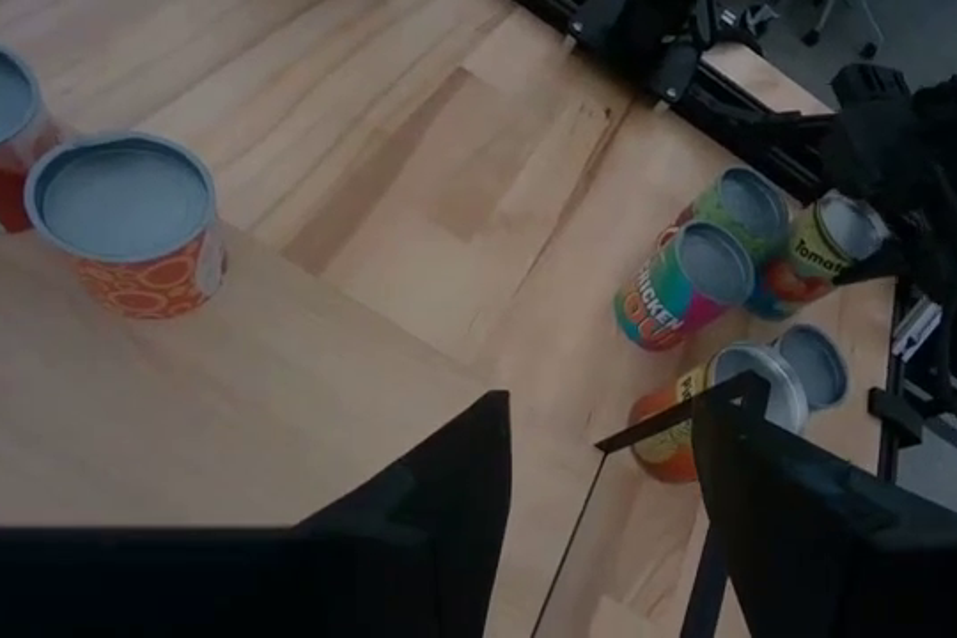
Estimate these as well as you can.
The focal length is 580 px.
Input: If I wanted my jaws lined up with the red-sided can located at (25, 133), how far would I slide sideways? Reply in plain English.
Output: Just about 9.1 inches to the left.
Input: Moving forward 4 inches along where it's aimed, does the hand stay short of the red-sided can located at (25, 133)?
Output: yep
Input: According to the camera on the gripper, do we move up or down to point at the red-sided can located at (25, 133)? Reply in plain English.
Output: Move up in the image.
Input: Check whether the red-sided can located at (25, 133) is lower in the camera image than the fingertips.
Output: Nope.
